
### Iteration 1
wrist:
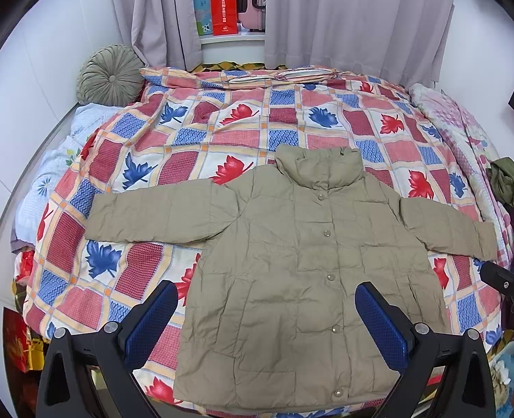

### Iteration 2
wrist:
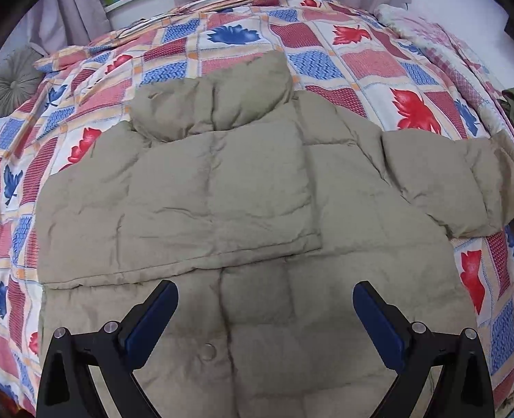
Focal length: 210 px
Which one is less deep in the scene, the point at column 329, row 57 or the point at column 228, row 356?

The point at column 228, row 356

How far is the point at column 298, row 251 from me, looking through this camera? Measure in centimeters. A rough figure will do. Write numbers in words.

Eighteen centimetres

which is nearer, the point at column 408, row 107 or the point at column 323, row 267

The point at column 323, row 267

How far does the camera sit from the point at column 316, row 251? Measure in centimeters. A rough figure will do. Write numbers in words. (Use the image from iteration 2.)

Eighteen centimetres

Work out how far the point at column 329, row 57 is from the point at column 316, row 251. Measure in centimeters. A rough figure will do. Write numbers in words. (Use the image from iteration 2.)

Thirty-nine centimetres

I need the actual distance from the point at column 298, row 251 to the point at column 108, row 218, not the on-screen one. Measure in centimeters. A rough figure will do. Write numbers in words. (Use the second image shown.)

Nineteen centimetres

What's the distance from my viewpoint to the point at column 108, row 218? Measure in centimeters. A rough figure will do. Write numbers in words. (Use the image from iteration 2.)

Eighteen centimetres

